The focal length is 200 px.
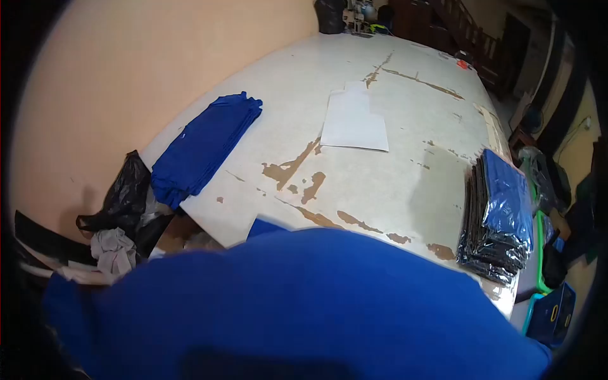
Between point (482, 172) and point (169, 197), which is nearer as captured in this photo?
point (482, 172)

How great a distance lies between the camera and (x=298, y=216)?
0.566 meters

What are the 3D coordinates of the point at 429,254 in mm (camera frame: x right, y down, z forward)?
(349, 199, 464)

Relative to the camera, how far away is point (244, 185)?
2.119 feet

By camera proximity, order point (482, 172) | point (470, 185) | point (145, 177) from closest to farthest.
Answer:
point (482, 172), point (470, 185), point (145, 177)

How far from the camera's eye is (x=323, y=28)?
1.773 meters

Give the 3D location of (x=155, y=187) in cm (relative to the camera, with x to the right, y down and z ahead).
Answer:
(-62.8, 0.6, 62.2)

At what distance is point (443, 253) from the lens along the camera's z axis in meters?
0.460

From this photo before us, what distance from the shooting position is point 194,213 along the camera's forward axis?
1.962ft

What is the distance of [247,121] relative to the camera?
2.638 ft

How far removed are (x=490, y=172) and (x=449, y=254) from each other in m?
0.308

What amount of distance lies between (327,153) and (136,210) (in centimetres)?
110.5

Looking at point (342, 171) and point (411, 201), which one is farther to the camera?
point (342, 171)

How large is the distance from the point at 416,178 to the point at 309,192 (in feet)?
1.251

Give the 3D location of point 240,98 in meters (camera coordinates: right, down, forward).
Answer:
(-0.354, -0.451, 0.891)

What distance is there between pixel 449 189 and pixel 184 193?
3.221 feet

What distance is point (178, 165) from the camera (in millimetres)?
665

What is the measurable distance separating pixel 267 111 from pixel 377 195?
65.1 centimetres

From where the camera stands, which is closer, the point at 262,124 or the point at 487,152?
the point at 487,152

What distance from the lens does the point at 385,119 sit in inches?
31.37

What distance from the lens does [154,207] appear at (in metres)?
0.861

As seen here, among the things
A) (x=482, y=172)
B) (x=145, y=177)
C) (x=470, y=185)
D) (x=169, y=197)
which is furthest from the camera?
(x=145, y=177)

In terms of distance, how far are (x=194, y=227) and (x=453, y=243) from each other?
44.35 inches
